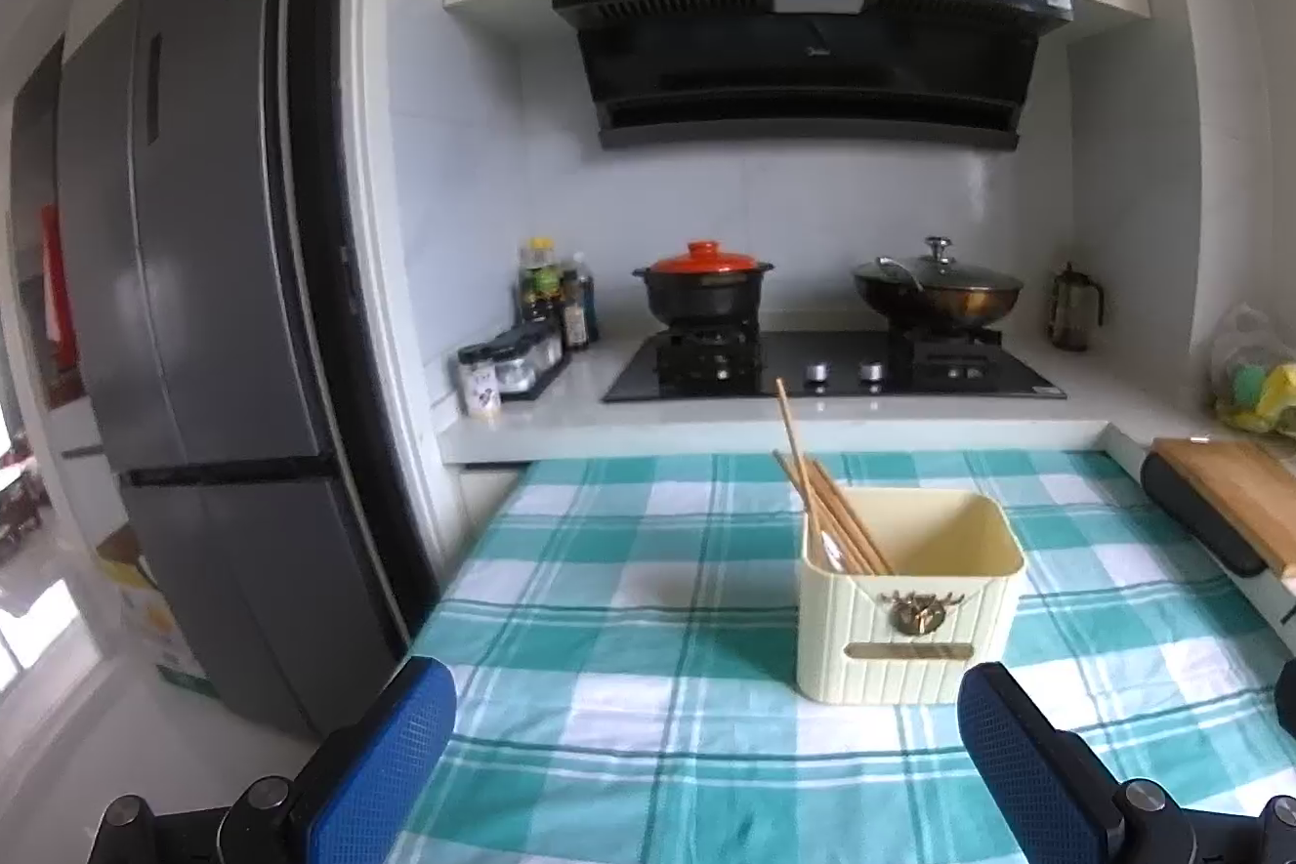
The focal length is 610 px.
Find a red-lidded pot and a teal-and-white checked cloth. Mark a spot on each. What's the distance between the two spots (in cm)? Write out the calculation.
Red-lidded pot: pixel (710, 285), depth: about 96.9 cm
Teal-and-white checked cloth: pixel (640, 836), depth: about 34.9 cm
Gap across the image: about 57.5 cm
Depth gap = 96.9 - 34.9 = 62.0 cm
Total distance = sqrt(gap across the image^2 + depth gap^2) = sqrt(57.5^2 + 62.0^2) = 84.6 cm
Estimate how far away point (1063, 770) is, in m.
0.072
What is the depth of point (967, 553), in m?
0.482
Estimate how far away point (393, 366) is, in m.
0.753
